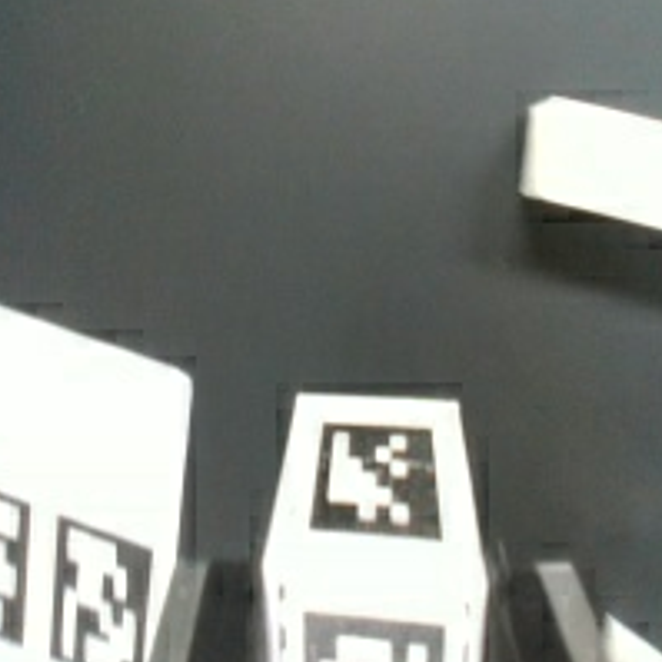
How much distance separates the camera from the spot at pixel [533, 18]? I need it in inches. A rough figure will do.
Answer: Around 8 in.
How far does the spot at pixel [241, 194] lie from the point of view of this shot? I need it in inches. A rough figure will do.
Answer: It's roughly 9 in from the lens.
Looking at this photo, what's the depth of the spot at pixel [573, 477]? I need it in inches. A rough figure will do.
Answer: It's about 9 in away.
